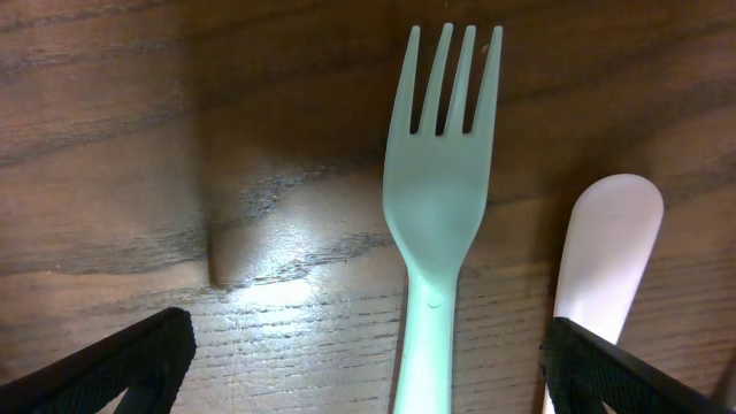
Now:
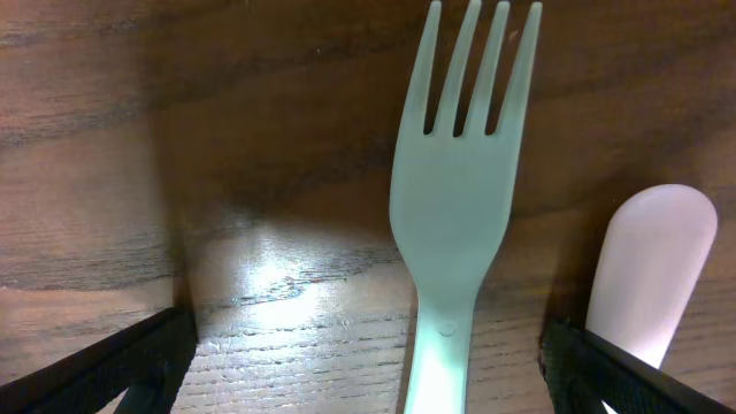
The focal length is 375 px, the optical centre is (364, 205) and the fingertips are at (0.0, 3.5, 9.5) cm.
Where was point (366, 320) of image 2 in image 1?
[365, 297]
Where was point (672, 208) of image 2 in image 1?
[625, 195]
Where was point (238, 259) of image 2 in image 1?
[252, 244]
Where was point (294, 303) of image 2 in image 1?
[301, 282]
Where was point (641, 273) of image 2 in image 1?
[600, 252]
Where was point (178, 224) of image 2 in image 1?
[201, 215]
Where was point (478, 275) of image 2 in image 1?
[460, 256]
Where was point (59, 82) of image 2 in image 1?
[98, 93]
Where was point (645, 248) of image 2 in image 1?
[604, 231]
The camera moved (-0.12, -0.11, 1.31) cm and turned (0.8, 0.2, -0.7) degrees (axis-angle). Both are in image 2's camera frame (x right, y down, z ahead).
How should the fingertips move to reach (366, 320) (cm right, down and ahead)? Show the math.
Match in image 1: (365, 297)
Lens distortion: small
Without the rotation = (365, 297) rotated by (-0.8, -0.2, 0.7) degrees = (363, 303)
Disparity in y = 303 - 320 = -17 px
Pixels from centre = 303 - 205 = 98 px
Depth = (focal length * move down - pixels from centre * move ahead) / disparity = (375 * (-0.11) - 98 * 1.31) / (-17) = (-41.25 - 128.38) / (-17) = -169.63 / (-17) = 10.0 cm
Right of the camera = (x - centre x) * depth / focal length = (366 - 364) * 10.0 / 375 = 0.1 cm
Down from the camera = (y - centre y) * depth / focal length = (320 - 205) * 10.0 / 375 = 3.1 cm
Offset = (right, down, depth) - fingertips = (0.1, 3.1, 10.0) - (0.0, 3.5, 9.5) = (0.1, -0.4, 0.5) cm
If I closed now, would that point be between the fingertips? maybe
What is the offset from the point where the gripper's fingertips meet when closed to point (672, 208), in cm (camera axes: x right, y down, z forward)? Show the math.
Match in image 1: (625, 195)
Lens distortion: small
Without the rotation = (625, 195) rotated by (-0.8, -0.2, 0.7) degrees = (623, 203)
Disparity in x = 623 - 672 = -49 px
Pixels from centre = 623 - 364 = 259 px
Depth = (focal length * move right - pixels from centre * move ahead) / disparity = (375 * (-0.12) - 259 * 1.31) / (-49) = (-45 - 339.29) / (-49) = -384.29 / (-49) = 7.8 cm
Right of the camera = (x - centre x) * depth / focal length = (672 - 364) * 7.8 / 375 = 6.4 cm
Down from the camera = (y - centre y) * depth / focal length = (208 - 205) * 7.8 / 375 = 0.1 cm
Offset = (right, down, depth) - fingertips = (6.4, 0.1, 7.8) - (0.0, 3.5, 9.5) = (6.4, -3.4, -1.7) cm
If I closed now, would that point be between the fingertips? no
